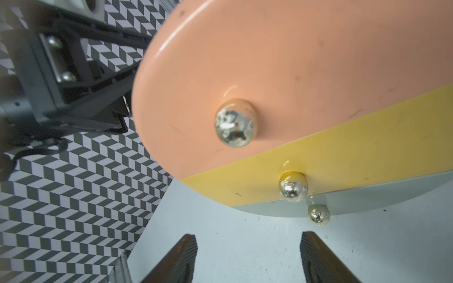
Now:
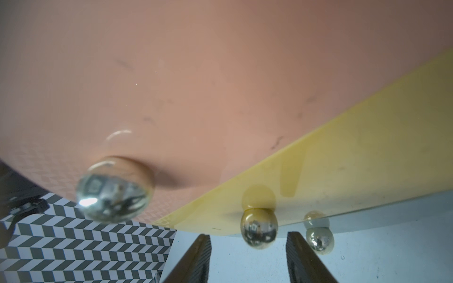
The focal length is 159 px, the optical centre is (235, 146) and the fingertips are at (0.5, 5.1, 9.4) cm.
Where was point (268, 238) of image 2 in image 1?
[300, 195]
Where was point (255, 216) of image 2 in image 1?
[292, 175]
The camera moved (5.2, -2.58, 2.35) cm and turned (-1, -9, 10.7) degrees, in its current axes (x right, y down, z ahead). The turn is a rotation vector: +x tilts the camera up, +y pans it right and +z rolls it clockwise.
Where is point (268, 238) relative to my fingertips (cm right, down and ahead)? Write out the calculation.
Same point in image 1: (300, 195)
Lens distortion: small
With the camera's turn undone = (300, 195) rotated by (1, 9, -10.7) degrees = (340, 180)
Shift in x = 340 − 268 = 72 px
Pixels from centre = 340 − 235 = 105 px
Depth = (focal length × move right − pixels from centre × move ahead) ÷ shift = (159 × 5.2 − 105 × 2.35) ÷ 72 = (826.8 − 246.75) ÷ 72 = 580.05 ÷ 72 = 8.1 cm
Right of the camera ≈ 1.7 cm
Down from the camera ≈ 4.4 cm
Offset = (right, down, depth) − fingertips = (1.7, 4.4, 8.1) − (0.5, 5.1, 9.4) = (1.2, -0.7, -1.3) cm
If I closed now, would that point be between the fingertips? maybe
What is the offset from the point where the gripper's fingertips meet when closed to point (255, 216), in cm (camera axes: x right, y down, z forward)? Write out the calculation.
Same point in image 1: (292, 175)
Lens distortion: small
With the camera's turn undone = (292, 175) rotated by (1, 9, -10.7) degrees = (326, 160)
Shift in x = 326 − 255 = 71 px
Pixels from centre = 326 − 235 = 91 px
Depth = (focal length × move right − pixels from centre × move ahead) ÷ shift = (159 × 5.2 − 91 × 2.35) ÷ 71 = (826.8 − 213.85) ÷ 71 = 612.95 ÷ 71 = 8.6 cm
Right of the camera ≈ 1.1 cm
Down from the camera ≈ 3.5 cm
Offset = (right, down, depth) − fingertips = (1.1, 3.5, 8.6) − (0.5, 5.1, 9.4) = (0.6, -1.6, -0.8) cm
If I closed now, would that point be between the fingertips? maybe
